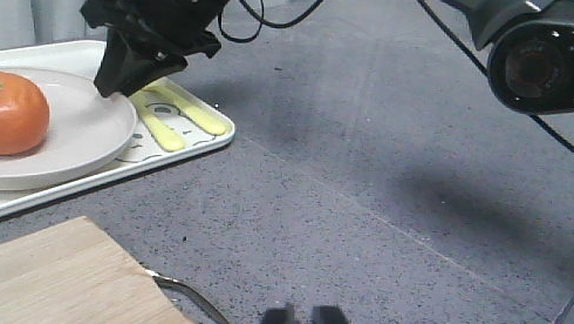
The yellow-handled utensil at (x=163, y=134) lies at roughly 21.7 inches from the camera.
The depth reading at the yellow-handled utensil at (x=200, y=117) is 23.2 inches.
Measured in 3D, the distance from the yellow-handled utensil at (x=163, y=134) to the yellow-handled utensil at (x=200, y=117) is 2.0 inches.
